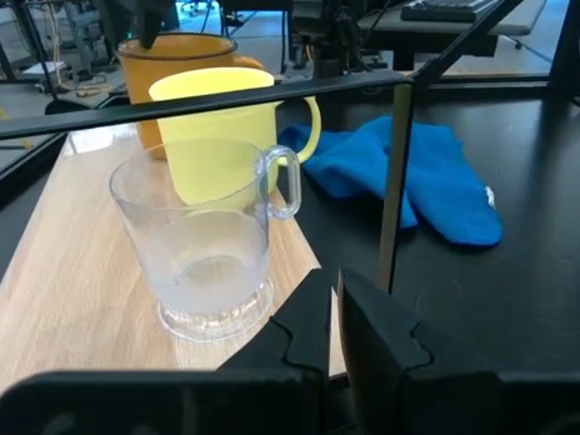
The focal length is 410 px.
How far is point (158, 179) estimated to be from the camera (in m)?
0.228

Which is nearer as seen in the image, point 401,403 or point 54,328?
point 401,403

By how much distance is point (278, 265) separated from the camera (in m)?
0.266

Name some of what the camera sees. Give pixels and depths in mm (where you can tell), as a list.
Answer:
- glass cup [206, 245]
- thin black frame post [396, 178]: 134 mm

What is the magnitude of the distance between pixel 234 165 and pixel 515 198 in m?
0.297

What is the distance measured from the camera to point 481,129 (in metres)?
0.530

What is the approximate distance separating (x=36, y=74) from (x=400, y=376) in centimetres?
443.5

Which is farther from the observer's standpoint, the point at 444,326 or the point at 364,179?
the point at 364,179

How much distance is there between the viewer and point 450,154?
0.452 metres

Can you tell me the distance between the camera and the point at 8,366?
213mm

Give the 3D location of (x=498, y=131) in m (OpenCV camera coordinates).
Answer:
(0.272, -0.112, 0.522)

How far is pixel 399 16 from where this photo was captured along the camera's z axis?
914mm

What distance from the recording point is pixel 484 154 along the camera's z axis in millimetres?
471

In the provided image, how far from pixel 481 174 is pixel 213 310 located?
1.097ft

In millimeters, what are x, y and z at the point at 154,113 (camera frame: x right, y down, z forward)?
(-40, -31, 119)

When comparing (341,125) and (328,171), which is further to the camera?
(341,125)

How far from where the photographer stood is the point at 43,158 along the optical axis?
0.530 meters

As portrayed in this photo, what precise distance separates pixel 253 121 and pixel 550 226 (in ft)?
0.891
